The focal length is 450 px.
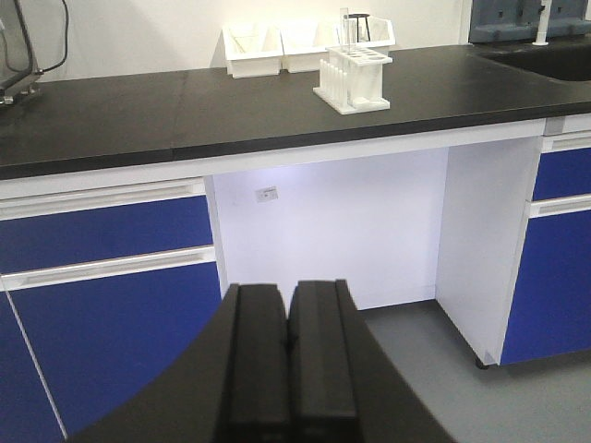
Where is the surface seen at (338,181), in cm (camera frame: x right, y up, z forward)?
(14.8, 5.9, 127.3)

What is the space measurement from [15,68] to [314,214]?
892 millimetres

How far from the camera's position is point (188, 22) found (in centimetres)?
138.0

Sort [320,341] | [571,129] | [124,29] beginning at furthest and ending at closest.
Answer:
[124,29]
[571,129]
[320,341]

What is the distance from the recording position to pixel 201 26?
1389 millimetres

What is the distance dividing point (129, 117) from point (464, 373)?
3.537ft

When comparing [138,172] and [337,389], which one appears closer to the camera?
[337,389]

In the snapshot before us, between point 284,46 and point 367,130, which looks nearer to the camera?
point 367,130

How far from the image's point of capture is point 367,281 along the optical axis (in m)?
1.44

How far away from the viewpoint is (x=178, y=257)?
88.9 centimetres

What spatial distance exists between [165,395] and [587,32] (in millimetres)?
1814

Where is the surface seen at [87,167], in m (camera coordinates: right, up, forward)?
(-0.333, 0.059, 0.769)

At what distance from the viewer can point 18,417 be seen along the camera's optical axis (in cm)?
99.2

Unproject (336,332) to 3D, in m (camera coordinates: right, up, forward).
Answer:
(0.010, -0.026, 0.092)

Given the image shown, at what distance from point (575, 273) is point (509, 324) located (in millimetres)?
191

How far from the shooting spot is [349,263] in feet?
4.59

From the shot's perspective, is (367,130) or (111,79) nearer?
(367,130)

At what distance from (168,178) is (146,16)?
30.44 inches

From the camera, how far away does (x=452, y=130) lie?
0.84 m

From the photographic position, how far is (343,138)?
816 mm

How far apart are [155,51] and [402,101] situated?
2.705 feet

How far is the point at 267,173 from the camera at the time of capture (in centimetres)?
122.7

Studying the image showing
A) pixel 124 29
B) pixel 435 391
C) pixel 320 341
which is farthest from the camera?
pixel 124 29
